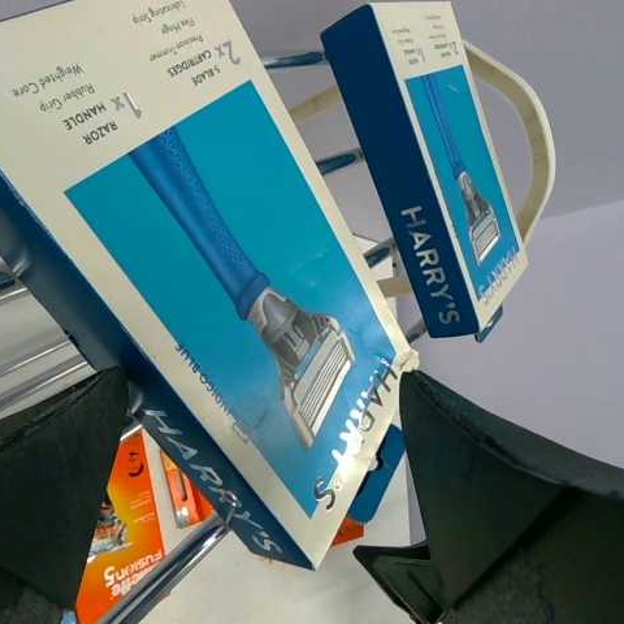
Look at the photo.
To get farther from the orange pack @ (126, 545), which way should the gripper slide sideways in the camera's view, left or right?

right

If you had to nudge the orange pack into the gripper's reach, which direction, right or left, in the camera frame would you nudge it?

right

